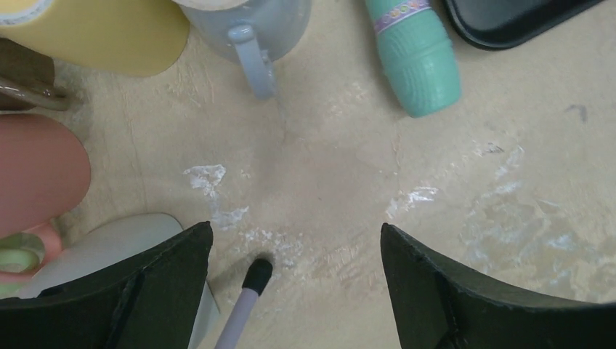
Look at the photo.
What's the 3D distance the spot at (x=184, y=126) to the spot at (x=314, y=166)? (Unit: cm) Reply in plain English.
The distance of the spot at (x=184, y=126) from the spot at (x=314, y=166) is about 10.4 cm.
which one is more distant the spot at (x=168, y=289) or the spot at (x=553, y=266)
Reply in plain English.
Between the spot at (x=168, y=289) and the spot at (x=553, y=266), the more distant from the lens is the spot at (x=553, y=266).
How far does the spot at (x=553, y=266) sit from the spot at (x=572, y=136)? (Unit: cm) Reply in plain English.
The spot at (x=572, y=136) and the spot at (x=553, y=266) sit about 11.4 cm from each other.
Please determine how far apart the spot at (x=168, y=289) and the spot at (x=581, y=162) are. (Unit: cm) Reply in plain English.
As the crow flies, the spot at (x=168, y=289) to the spot at (x=581, y=162) is 30.8 cm.
How far does the camera sit from the spot at (x=314, y=166)? (Unit: cm) Reply in plain English.
The spot at (x=314, y=166) lies at roughly 24.8 cm from the camera.
